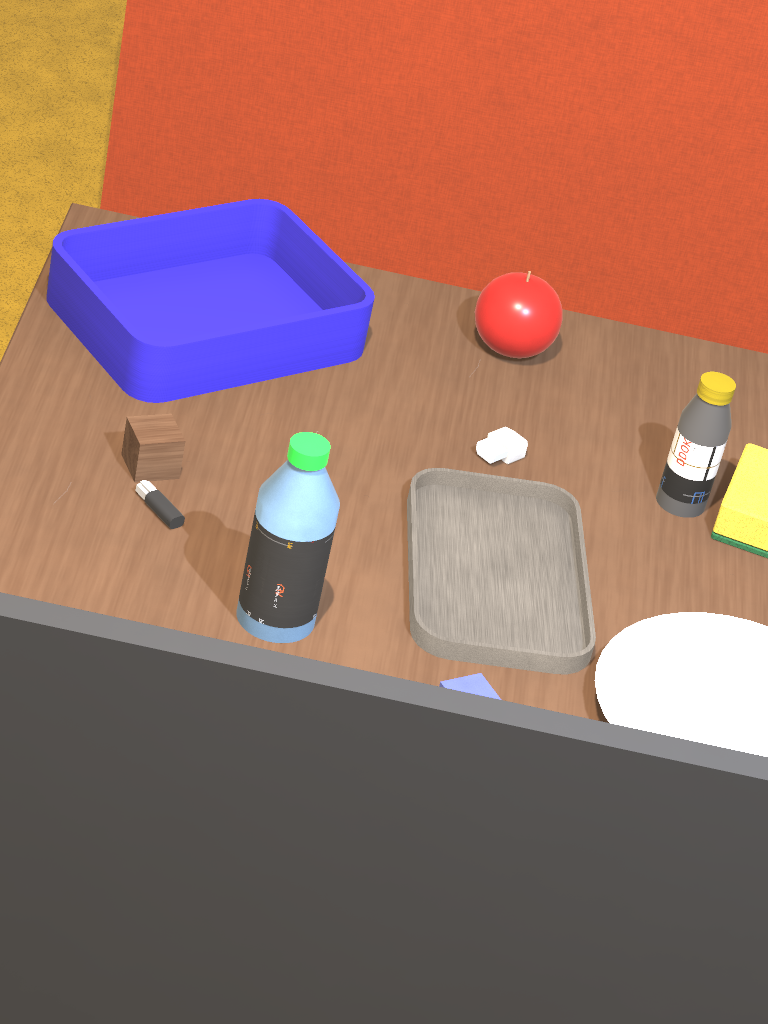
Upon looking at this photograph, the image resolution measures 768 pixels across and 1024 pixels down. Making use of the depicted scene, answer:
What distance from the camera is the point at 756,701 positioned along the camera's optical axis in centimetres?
192.6

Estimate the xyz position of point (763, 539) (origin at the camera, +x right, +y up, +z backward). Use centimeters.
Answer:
(31.7, -2.3, -207.7)

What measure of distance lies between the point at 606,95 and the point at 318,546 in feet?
2.775

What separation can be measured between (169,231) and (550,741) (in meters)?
0.962

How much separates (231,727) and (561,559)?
64.3 cm

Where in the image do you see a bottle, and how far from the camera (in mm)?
[697, 447], 2069 mm

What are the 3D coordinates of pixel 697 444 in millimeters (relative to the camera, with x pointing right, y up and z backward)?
(261, 56, -2068)

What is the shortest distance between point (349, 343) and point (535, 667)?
41.7cm

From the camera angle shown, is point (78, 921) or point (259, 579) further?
point (259, 579)

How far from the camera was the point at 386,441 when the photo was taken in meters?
2.122

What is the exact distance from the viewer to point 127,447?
202.2 cm

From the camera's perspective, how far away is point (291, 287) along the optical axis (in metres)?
2.285

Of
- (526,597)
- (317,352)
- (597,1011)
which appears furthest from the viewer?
(317,352)

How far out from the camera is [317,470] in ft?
5.946

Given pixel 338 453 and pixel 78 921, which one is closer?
pixel 78 921

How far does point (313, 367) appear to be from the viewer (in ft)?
7.174

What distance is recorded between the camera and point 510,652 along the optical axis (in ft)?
6.238

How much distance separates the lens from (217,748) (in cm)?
144.5
